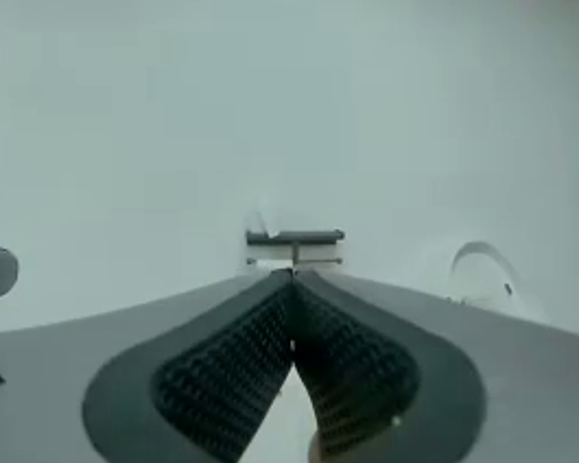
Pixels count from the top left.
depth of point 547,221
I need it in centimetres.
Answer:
~126.3 cm
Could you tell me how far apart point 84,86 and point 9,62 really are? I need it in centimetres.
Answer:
~37.9 cm
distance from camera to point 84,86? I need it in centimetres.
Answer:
~100.0 cm
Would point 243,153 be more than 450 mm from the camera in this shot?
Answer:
Yes
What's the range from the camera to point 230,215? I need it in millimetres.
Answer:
~1091 mm
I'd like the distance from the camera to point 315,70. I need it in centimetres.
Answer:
~111.1 cm
